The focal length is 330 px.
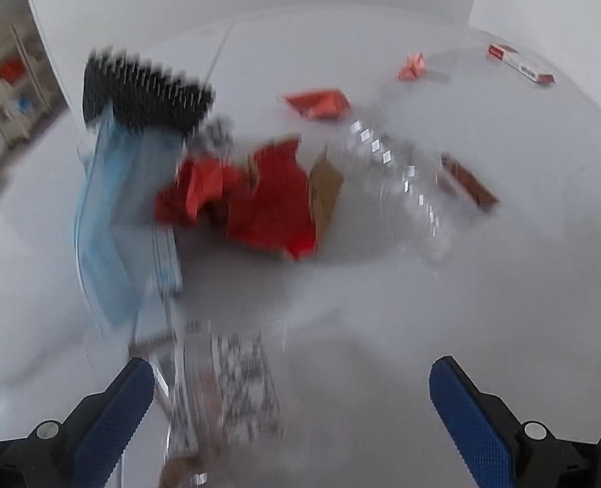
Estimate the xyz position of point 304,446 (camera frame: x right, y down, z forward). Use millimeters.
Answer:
(3, 112, 161)

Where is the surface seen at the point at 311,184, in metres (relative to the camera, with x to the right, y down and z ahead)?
(0.007, -0.039, 0.215)

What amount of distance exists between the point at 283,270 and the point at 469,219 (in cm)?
16.4

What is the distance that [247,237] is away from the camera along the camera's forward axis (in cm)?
21.4

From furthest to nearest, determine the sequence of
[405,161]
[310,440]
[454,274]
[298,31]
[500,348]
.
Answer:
[298,31], [405,161], [454,274], [500,348], [310,440]

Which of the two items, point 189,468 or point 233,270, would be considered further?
point 233,270

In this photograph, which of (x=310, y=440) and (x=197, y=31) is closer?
(x=310, y=440)

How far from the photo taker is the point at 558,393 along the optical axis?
170mm

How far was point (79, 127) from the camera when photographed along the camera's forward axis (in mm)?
351

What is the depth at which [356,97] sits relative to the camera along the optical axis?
1.197 feet

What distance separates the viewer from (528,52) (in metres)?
0.611

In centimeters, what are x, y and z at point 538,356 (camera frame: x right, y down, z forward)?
(17.5, 7.8, 18.8)

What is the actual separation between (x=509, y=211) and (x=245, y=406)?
0.909 ft

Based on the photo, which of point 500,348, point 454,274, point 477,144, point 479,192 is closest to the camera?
point 500,348

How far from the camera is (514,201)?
0.902ft

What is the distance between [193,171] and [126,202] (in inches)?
2.25

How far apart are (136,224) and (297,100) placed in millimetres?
205

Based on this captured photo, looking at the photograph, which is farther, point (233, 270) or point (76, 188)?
point (76, 188)

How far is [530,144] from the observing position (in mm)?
339

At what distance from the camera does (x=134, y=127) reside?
22.2 cm

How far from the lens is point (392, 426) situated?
167mm

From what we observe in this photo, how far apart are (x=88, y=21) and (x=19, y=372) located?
128.4 cm

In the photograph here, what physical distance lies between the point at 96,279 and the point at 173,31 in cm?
117.1
